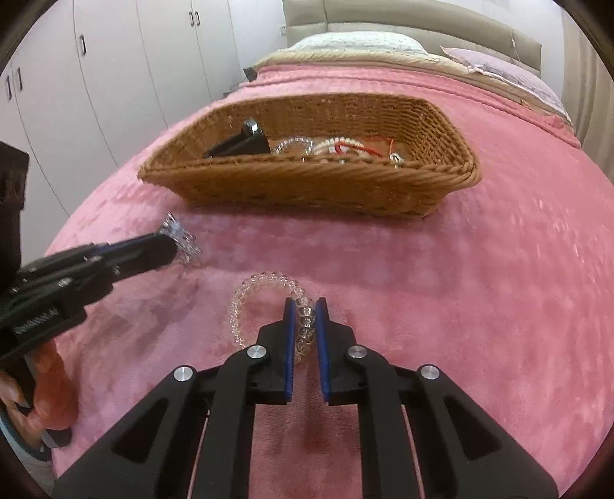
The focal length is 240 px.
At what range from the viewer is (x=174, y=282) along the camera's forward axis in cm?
15.4

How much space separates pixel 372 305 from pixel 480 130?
450mm

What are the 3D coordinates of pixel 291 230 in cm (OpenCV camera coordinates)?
(-1.1, -1.4, 17.7)

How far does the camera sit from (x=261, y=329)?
0.095 m

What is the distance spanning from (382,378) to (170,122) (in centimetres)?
153.9

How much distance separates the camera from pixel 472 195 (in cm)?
19.0

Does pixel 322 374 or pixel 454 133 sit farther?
pixel 454 133

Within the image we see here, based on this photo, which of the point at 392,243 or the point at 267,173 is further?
the point at 392,243

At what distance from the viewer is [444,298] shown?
0.415ft

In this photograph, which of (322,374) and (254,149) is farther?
(254,149)

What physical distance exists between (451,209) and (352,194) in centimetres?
10.0

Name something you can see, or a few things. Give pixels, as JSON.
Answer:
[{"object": "clear beaded bracelet", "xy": [246, 303]}, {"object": "basket", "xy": [307, 184]}]

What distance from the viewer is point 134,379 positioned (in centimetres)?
10.4

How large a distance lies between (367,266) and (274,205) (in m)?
0.095

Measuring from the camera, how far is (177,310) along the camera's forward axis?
0.139m

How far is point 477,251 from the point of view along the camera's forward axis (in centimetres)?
14.6

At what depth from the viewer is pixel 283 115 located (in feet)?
0.875

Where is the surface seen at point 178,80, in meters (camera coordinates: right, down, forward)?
(-0.783, -1.035, 1.005)
